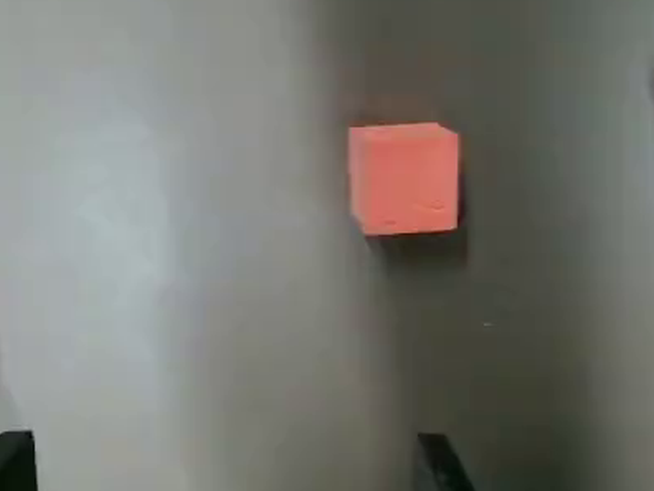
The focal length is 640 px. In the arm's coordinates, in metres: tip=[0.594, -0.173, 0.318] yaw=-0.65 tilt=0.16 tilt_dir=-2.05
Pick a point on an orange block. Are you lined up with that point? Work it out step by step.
Orange block: at (403, 167)
Going straight down, the gripper lands at: (245, 179)
Gap right in the picture ~ 0.100 m
Gap up in the picture ~ 0.019 m
Picture right, in the arm's axes = (cos(yaw), sin(yaw)) = (cos(-0.65), sin(-0.65)) = (0.796, -0.605)
Picture up, in the arm's axes = (-sin(yaw), cos(yaw)) = (0.605, 0.796)
Move = gap right * picture right + gap up * picture up = 0.100 * (0.796, -0.605) + 0.019 * (0.605, 0.796) = (0.091, -0.045) m
New position = tip + move = (0.594, -0.173) + (0.091, -0.045) = (0.685, -0.218) m
Distance to move = sqrt(0.091**2 + (-0.045)**2) = 0.102 m
Lined up (within 0.02 m)? 0.102 >= 0.02, so no
